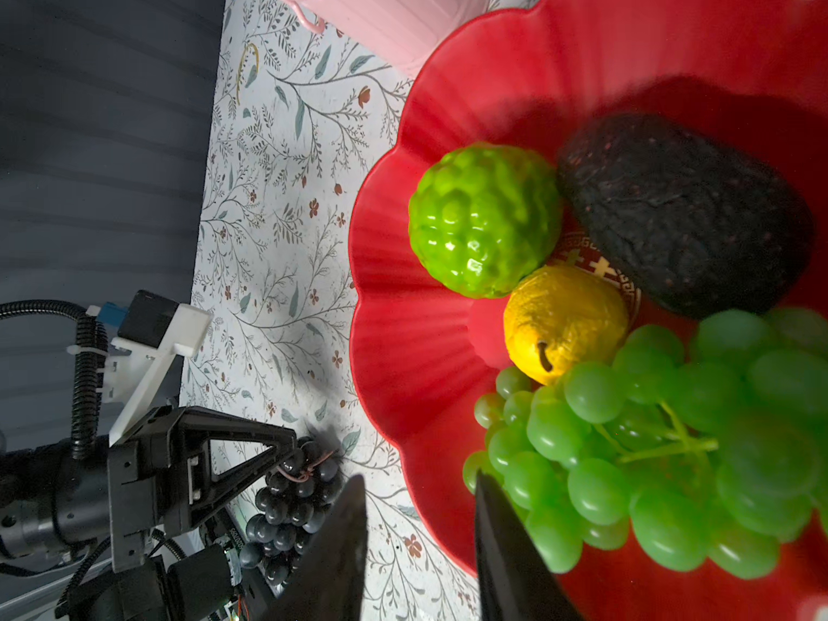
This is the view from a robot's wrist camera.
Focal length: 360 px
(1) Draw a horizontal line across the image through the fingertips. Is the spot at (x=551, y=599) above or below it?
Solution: Below.
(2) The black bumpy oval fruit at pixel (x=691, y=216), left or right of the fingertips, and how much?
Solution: Right 8.6 centimetres.
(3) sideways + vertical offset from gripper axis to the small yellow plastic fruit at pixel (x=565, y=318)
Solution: Right 5.6 centimetres, up 1.5 centimetres.
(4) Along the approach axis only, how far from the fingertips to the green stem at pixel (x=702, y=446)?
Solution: ~1.1 centimetres.
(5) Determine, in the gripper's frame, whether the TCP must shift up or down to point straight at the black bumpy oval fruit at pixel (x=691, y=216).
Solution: Up.
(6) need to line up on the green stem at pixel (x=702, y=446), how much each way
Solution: Right 8.1 centimetres, up 0.4 centimetres.
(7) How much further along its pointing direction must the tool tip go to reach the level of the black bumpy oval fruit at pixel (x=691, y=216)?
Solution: ~4.8 centimetres.
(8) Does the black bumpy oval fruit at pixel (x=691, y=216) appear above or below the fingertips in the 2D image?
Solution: Above.
